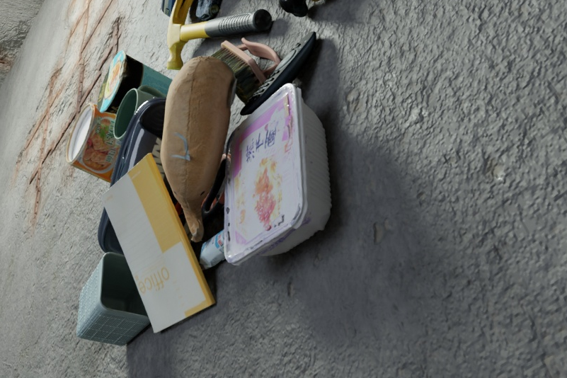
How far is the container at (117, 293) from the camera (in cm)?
93.8
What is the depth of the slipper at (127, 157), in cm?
94.5
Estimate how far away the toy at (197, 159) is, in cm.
77.0
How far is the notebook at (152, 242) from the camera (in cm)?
85.4
